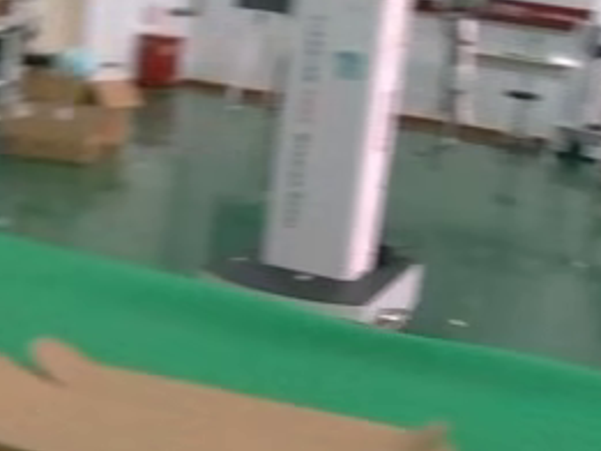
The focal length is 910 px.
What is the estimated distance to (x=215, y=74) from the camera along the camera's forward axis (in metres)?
7.236

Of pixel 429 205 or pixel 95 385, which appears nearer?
pixel 95 385

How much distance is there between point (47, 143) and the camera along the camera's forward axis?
5.155 meters

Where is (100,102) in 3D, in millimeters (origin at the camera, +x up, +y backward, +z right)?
(702, -5317, -1137)

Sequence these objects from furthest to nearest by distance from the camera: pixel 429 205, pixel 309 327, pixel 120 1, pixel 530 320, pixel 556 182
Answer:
pixel 120 1 > pixel 556 182 > pixel 429 205 > pixel 530 320 > pixel 309 327

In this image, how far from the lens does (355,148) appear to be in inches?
100.98

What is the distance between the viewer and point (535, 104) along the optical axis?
6392 millimetres

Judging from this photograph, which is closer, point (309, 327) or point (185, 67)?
point (309, 327)

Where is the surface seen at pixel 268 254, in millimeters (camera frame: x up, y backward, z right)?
(-88, -2728, -93)

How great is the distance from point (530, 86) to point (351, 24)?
4189 mm

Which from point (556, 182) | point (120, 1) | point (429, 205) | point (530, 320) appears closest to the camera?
point (530, 320)

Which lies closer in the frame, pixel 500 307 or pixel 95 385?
pixel 95 385

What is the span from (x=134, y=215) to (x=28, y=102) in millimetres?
1583

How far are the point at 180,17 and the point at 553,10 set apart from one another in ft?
9.553

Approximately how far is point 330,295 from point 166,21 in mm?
5144

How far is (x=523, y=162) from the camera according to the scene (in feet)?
20.613

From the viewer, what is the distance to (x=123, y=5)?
6995mm

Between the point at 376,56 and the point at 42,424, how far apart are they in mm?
2111

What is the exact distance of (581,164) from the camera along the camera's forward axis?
626.6cm

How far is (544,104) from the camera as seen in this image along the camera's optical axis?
6373 millimetres

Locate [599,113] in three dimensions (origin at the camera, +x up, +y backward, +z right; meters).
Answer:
(0.783, -6.216, 2.097)

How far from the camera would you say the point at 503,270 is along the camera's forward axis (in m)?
3.878

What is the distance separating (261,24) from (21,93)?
87.48 inches
